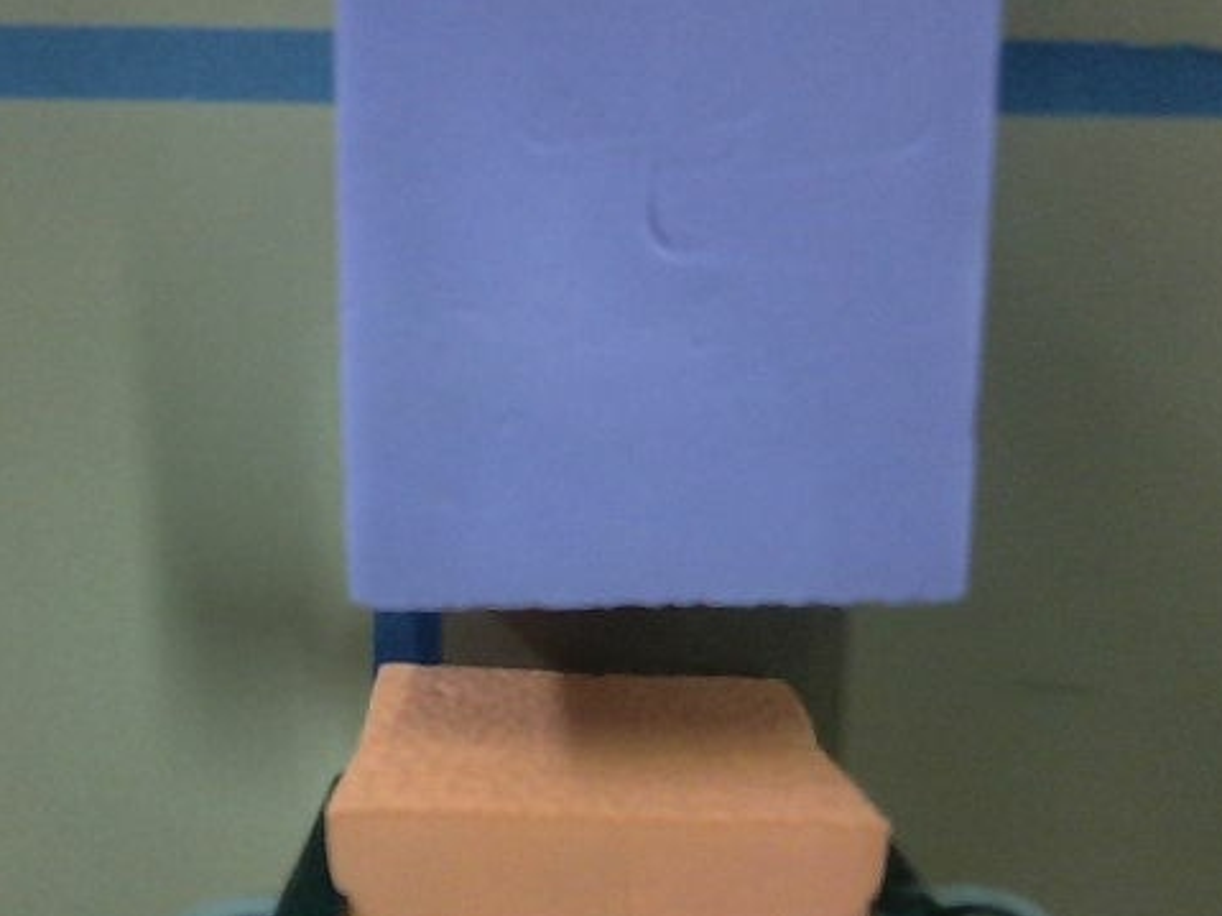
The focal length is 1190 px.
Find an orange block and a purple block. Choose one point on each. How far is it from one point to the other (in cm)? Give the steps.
Orange block: pixel (611, 879), depth ≈ 11.7 cm
Purple block: pixel (667, 182), depth ≈ 10.5 cm
Difference in the image plane ≈ 6.5 cm
Depth difference = 11.7 - 10.5 = 1.2 cm
Total distance = √(difference in the image plane² + depth difference²) = √(6.5² + 1.2²) = 6.6 cm
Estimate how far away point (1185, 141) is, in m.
0.163
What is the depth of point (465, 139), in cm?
10.6
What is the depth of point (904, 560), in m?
0.109
